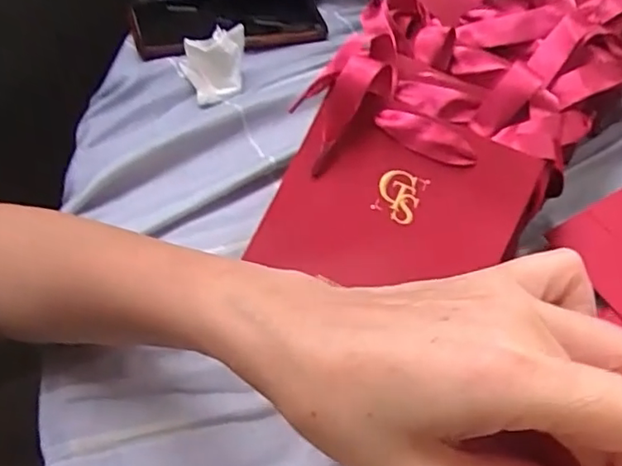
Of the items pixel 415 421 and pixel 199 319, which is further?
pixel 199 319

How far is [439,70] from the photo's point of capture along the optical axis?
0.412 m

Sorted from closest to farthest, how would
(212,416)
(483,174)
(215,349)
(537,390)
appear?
1. (537,390)
2. (215,349)
3. (212,416)
4. (483,174)

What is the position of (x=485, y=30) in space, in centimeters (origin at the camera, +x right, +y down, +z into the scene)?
(12.5, -14.6, 42.5)

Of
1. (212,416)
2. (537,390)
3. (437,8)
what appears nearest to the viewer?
(537,390)

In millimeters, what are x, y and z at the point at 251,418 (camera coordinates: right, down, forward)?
(-31, 97, 311)

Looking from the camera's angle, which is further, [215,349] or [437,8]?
[437,8]

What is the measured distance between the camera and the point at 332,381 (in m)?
0.172

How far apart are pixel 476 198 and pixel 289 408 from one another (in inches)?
8.52

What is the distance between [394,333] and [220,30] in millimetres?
351

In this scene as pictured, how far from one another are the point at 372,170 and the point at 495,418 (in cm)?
22.9

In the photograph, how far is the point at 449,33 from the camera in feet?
1.331

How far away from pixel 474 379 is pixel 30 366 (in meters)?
1.192

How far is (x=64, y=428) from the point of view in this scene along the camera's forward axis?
0.303 metres

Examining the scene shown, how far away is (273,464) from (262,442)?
0.013 meters

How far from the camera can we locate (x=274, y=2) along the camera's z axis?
543 millimetres

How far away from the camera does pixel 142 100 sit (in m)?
0.456

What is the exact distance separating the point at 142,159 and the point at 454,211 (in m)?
0.216

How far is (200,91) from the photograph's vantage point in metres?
0.464

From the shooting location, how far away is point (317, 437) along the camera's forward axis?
0.586 feet

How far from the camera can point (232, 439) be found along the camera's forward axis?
1.001ft

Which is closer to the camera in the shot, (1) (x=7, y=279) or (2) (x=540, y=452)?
(2) (x=540, y=452)

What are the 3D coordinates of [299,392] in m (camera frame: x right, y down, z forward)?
(-0.003, 0.048, 0.178)
